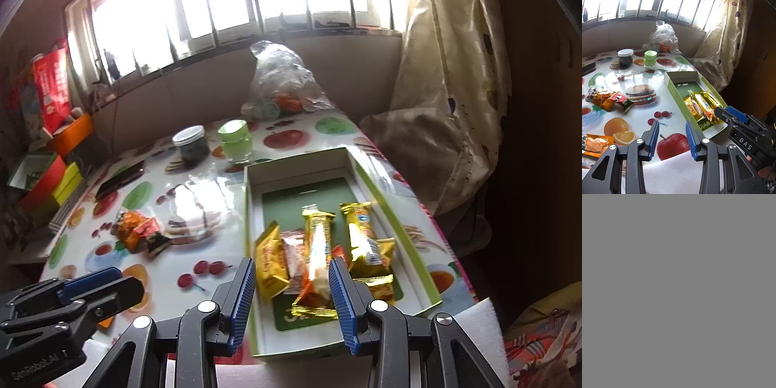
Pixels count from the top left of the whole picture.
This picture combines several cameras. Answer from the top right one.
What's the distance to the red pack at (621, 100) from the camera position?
approx. 20 centimetres

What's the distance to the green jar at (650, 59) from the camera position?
approx. 33 centimetres

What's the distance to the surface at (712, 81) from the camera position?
approx. 68 centimetres

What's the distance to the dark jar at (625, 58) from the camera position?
approx. 31 centimetres

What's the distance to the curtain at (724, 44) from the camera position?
approx. 56 centimetres

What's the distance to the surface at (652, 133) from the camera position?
approx. 9 centimetres

